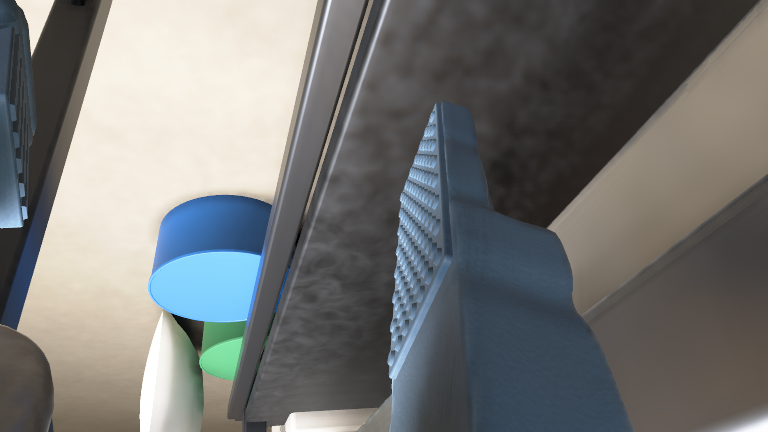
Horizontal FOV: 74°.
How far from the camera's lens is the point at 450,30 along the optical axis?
0.68 metres

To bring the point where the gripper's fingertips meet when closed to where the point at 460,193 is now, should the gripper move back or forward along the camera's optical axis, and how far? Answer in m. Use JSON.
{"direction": "back", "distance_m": 0.048}

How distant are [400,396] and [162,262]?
1.42m

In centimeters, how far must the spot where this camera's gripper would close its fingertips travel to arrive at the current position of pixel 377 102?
63.7

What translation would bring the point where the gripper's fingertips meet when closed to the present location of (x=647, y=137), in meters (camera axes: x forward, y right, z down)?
(0.052, 0.091, -0.011)

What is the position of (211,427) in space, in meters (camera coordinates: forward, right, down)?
(3.264, -1.095, 1.343)

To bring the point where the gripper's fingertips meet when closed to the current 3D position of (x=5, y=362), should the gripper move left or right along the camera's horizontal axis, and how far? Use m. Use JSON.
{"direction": "left", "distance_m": 0.045}

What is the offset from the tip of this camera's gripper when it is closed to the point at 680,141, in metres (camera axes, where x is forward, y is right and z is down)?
(0.038, 0.096, -0.008)

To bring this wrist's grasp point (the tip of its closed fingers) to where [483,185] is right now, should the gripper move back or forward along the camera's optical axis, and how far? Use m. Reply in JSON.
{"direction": "back", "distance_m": 0.043}

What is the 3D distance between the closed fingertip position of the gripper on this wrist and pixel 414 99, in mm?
644

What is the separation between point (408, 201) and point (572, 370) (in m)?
0.07

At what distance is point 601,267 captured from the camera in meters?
0.21

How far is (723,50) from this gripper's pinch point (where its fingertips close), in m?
0.11

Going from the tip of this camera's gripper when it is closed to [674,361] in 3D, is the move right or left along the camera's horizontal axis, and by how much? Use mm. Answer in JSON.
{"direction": "right", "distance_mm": 62}

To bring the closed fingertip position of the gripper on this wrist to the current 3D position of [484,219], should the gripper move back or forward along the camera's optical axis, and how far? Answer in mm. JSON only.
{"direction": "back", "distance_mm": 57}

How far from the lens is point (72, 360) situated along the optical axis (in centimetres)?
219.4

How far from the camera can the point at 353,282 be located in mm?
1198

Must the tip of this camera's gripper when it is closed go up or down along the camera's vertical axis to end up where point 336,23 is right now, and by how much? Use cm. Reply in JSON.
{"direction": "up", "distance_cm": 24.5}

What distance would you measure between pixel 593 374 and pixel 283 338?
140.2 centimetres

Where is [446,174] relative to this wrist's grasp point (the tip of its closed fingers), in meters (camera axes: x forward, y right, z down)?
(-0.042, 0.004, 0.010)
